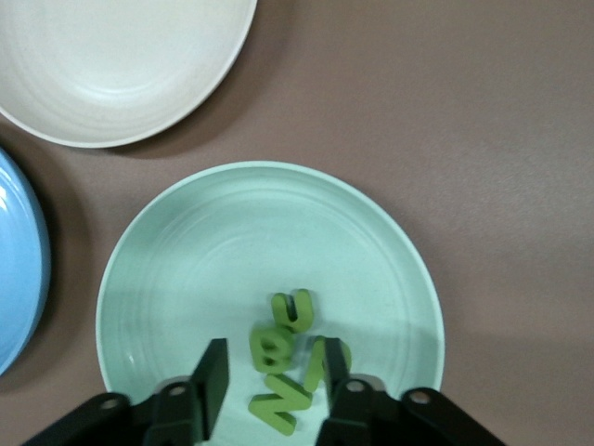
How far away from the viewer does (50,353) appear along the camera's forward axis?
0.250 metres

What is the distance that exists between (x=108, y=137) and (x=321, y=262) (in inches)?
5.87

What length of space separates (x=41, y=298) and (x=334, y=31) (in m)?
0.245

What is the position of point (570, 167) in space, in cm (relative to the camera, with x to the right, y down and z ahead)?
(14.9, -3.1, 19.6)

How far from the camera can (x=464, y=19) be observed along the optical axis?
7.87 inches

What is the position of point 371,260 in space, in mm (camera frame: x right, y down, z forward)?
(42, 21, 206)

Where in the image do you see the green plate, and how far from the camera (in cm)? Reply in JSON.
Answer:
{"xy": [186, 251], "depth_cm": 22.2}

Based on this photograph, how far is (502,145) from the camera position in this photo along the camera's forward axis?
0.200 metres

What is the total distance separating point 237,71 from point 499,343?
0.738 ft

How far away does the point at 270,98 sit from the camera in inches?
8.60

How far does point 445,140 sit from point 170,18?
182 millimetres

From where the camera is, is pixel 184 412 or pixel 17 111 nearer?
pixel 184 412

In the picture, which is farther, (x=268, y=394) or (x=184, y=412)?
(x=268, y=394)

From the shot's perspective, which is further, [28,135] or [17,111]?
[28,135]

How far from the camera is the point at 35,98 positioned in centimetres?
22.8

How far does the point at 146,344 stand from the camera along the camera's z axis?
227 millimetres

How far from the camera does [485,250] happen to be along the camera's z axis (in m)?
0.205

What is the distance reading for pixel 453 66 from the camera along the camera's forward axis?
7.96 inches
